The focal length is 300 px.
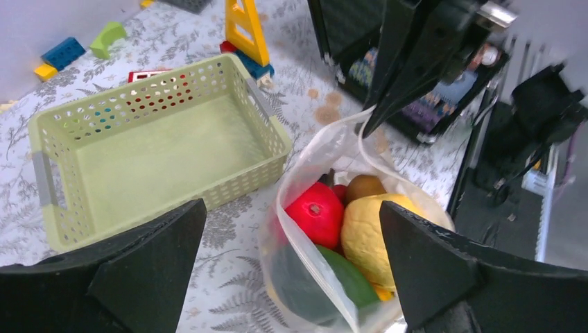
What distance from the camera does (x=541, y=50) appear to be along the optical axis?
2.094 ft

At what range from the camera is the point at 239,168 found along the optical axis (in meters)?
0.463

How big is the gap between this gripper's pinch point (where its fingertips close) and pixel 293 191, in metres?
0.101

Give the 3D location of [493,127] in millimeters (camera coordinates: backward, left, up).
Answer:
(-517, -347, 74)

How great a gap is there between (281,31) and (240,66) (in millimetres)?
219

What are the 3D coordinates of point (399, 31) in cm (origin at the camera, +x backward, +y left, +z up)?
(-19.5, -6.9, 9.1)

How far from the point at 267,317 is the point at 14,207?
0.388 meters

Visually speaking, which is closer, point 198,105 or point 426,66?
point 426,66

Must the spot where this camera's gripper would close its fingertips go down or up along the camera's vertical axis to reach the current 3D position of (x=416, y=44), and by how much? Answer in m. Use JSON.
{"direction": "up", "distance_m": 0.100}

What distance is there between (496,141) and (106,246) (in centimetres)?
55.9

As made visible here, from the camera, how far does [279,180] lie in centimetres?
46.1

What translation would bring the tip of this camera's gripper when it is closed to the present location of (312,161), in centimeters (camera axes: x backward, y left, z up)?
(-9.1, -1.6, 2.5)

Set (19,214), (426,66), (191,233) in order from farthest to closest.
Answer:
(19,214), (426,66), (191,233)

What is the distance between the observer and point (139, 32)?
602mm

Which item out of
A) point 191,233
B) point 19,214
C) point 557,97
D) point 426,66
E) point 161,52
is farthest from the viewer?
point 161,52

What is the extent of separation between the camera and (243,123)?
0.506 m

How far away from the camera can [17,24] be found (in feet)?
1.575

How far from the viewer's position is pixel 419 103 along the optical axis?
49.3cm

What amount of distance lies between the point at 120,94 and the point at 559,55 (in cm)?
86.1

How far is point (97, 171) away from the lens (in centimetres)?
44.7

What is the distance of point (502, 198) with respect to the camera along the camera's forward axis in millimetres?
457

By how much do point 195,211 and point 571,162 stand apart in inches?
24.75

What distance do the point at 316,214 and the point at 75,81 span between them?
1.747 feet

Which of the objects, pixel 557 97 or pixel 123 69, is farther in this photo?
pixel 123 69

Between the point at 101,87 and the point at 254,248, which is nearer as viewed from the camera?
the point at 254,248

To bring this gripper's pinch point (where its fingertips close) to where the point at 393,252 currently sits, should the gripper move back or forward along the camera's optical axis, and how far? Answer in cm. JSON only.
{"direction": "back", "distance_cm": 1.9}

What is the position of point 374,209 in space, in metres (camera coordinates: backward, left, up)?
(-0.245, -0.065, -0.032)
